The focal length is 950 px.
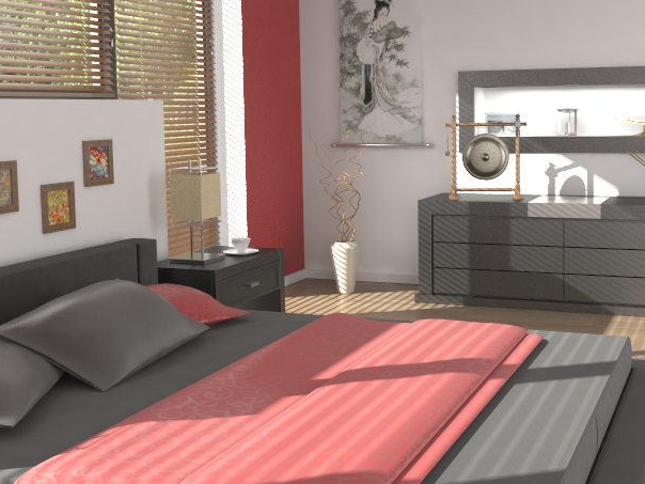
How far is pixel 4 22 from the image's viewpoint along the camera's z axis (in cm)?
415

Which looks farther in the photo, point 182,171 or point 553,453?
point 182,171

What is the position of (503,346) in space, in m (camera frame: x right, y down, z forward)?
(0.60, 0.35, 3.14)

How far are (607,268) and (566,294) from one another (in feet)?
0.88

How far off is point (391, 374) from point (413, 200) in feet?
11.1

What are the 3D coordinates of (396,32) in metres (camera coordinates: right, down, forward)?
(0.48, -1.34, 5.99)

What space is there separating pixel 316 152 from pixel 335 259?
2.26 feet

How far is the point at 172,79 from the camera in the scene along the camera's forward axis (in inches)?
206

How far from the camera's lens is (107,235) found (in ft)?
14.2

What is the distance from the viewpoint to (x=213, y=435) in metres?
2.41

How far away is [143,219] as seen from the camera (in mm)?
4580

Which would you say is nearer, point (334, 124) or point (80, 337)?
point (80, 337)

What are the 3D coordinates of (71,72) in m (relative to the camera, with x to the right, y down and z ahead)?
(-1.18, -0.80, 4.48)

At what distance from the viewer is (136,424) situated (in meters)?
2.48

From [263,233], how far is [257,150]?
0.52 metres

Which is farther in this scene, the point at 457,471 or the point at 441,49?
the point at 441,49

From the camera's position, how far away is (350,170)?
627 cm

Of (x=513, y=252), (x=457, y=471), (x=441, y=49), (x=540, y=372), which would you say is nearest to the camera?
(x=457, y=471)

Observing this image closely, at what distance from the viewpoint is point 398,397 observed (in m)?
2.58

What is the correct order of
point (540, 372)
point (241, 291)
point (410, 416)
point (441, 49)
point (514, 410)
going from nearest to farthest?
point (410, 416), point (514, 410), point (540, 372), point (241, 291), point (441, 49)

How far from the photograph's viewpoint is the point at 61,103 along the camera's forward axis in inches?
158

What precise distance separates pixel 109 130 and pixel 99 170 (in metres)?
0.19

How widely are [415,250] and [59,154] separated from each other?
2.78m
